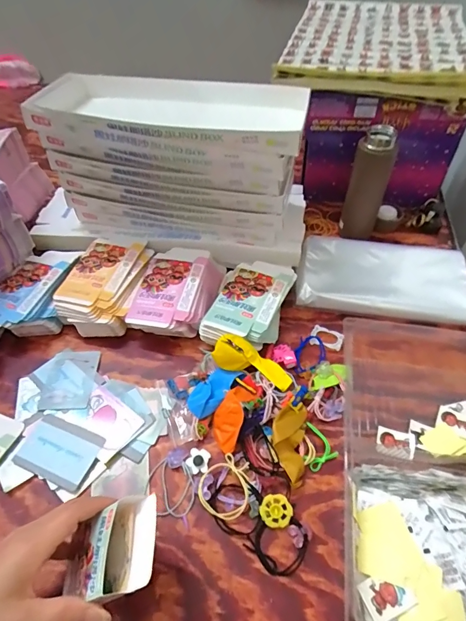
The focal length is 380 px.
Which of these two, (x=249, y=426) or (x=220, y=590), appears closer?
(x=220, y=590)

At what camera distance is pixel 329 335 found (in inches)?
21.04

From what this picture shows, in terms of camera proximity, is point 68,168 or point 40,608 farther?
point 68,168

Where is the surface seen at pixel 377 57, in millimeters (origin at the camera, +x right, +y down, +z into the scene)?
(235, -410, 612)

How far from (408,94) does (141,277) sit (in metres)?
0.470

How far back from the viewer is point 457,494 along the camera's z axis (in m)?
0.372

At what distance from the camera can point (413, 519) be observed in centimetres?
35.4

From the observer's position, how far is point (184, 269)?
0.559 m

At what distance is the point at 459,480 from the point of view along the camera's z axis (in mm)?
378

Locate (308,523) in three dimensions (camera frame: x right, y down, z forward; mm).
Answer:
(77, 220, 388)

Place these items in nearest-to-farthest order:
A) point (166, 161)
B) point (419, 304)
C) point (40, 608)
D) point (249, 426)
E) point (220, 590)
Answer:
point (40, 608), point (220, 590), point (249, 426), point (166, 161), point (419, 304)

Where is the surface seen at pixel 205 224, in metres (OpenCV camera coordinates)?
(-0.041, -0.130, 0.569)

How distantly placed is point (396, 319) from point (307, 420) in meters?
0.207

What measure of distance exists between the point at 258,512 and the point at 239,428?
0.289 ft

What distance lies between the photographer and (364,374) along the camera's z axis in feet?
1.642

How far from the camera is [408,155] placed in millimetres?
649

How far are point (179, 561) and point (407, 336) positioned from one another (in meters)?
0.398

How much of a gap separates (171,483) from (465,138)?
43.29 inches

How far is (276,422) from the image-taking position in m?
0.431

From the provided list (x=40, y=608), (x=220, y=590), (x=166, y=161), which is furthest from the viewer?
(x=166, y=161)

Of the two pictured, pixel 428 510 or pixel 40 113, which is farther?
pixel 40 113

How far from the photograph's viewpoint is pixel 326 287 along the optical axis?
0.564 meters

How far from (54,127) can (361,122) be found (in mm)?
468
